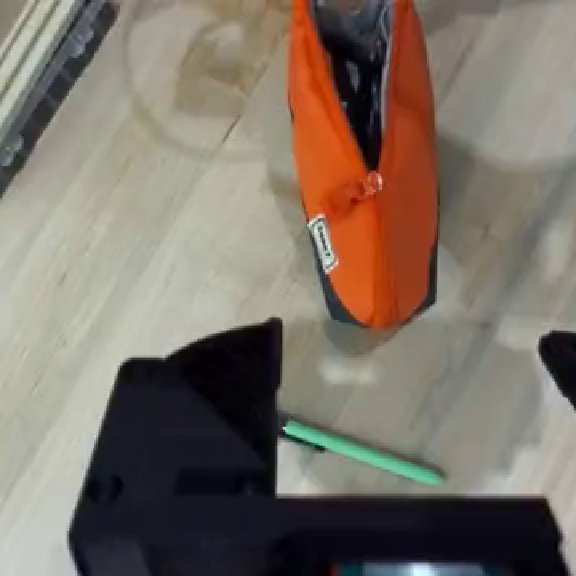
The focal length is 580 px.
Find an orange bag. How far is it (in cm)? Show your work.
Location: (362, 111)
Opposite edges: (296, 166), (433, 159)
Size in pixels = sqrt((433 - 296)**2 + (166 - 159)**2) = 137 px
Physical size ~ 9.0 cm
Distance from the camera = focal length * physical size / size in pixels = 580 * 9.0 / 137 = 38.1 cm
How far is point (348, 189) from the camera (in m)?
0.355
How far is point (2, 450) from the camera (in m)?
0.443
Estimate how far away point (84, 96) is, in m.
0.485
